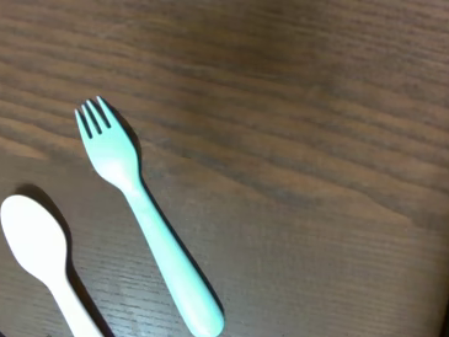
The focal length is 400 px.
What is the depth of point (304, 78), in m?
0.234
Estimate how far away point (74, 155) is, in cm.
24.2
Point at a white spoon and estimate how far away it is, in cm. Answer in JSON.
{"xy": [30, 225], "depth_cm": 23.8}
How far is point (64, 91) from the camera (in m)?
0.240
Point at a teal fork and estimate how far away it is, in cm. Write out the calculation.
Location: (110, 146)
Opposite edges: (84, 105), (218, 334)
Span in pixels = √((218 − 84)² + (334 − 105)²) = 265 px
Real span ≈ 15.8 cm
Depth = focal length × real span / span in pixels = 400 × 15.8 / 265 = 23.8 cm
